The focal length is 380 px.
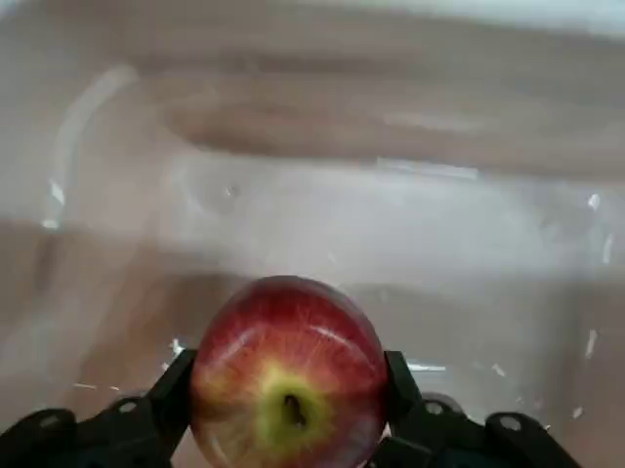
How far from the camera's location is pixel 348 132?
9.44 inches

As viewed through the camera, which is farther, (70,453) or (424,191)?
(424,191)

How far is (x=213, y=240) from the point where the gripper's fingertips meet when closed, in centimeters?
11.6

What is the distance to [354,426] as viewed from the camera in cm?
12.0

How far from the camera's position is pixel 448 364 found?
0.25 meters

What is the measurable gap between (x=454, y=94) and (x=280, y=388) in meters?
0.20

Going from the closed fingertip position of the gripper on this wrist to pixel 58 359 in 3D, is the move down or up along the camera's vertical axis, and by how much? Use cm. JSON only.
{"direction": "down", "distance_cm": 3.1}

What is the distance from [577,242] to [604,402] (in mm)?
110

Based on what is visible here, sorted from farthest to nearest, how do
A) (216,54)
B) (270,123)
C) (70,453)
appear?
(270,123) > (216,54) > (70,453)

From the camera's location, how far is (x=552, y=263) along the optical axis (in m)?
0.25

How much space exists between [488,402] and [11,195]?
34.6 centimetres

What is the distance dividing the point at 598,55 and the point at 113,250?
0.993 ft

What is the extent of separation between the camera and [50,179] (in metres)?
0.24

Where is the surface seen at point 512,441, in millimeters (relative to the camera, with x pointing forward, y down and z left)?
(88, 47, -46)

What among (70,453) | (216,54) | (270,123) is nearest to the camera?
(70,453)

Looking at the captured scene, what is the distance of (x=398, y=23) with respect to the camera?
0.20 m

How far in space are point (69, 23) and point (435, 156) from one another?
222 millimetres

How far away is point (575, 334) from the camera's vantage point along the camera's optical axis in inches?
9.95

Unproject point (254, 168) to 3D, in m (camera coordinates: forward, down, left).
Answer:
(0.240, -0.045, 0.038)

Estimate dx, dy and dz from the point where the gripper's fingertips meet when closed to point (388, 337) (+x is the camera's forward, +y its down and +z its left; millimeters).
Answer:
(96, 15, -57)

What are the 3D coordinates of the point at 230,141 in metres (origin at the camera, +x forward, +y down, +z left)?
(0.240, -0.062, 0.053)

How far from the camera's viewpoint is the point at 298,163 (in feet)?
0.79

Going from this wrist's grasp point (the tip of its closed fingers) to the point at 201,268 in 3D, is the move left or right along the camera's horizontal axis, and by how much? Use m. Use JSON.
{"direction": "left", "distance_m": 0.065}

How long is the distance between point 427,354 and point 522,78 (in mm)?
179

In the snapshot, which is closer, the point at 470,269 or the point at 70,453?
the point at 70,453

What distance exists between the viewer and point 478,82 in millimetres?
221

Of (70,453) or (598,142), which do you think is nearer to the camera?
(70,453)
